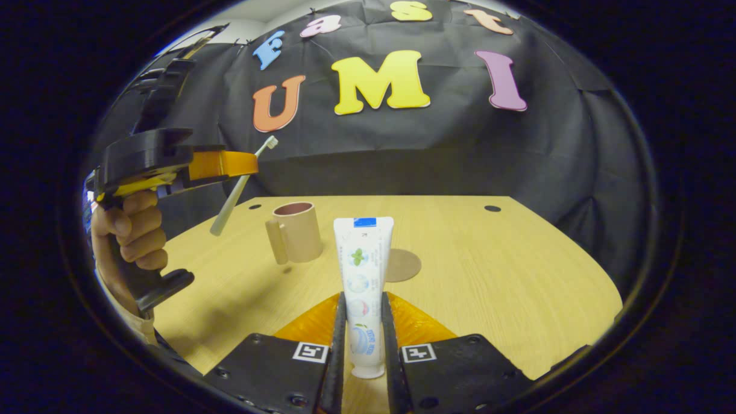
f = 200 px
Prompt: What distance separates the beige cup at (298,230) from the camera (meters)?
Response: The beige cup at (298,230) appears at a camera distance of 0.304 metres.

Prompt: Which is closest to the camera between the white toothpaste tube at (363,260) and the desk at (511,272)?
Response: Between the white toothpaste tube at (363,260) and the desk at (511,272), the lens is nearest to the white toothpaste tube.

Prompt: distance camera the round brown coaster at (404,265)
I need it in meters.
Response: In this image, the depth of the round brown coaster at (404,265) is roughly 0.304 metres.

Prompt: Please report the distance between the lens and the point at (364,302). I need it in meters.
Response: The point at (364,302) sits 0.116 metres from the camera.

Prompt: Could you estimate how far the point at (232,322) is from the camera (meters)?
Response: Seen from the camera, the point at (232,322) lies at a depth of 0.168 metres.

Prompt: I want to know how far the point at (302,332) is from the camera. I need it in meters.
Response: In camera coordinates, the point at (302,332) has a depth of 0.077 metres.

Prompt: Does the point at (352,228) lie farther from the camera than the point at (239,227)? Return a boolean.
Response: False

